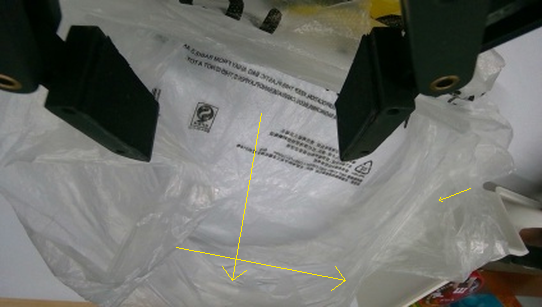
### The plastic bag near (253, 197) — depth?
approx. 0.253 meters

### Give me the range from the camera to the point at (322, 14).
approx. 0.121 meters

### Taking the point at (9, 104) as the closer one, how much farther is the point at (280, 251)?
approx. 0.183 meters

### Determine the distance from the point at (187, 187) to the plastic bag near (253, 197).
approx. 0.111 meters

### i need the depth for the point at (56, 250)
approx. 0.132 meters

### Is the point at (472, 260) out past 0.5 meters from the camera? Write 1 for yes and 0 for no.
0

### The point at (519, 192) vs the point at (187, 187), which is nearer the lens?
the point at (187, 187)

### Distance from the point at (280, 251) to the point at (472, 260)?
approx. 0.172 meters

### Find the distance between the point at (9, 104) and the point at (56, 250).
approx. 0.070 meters

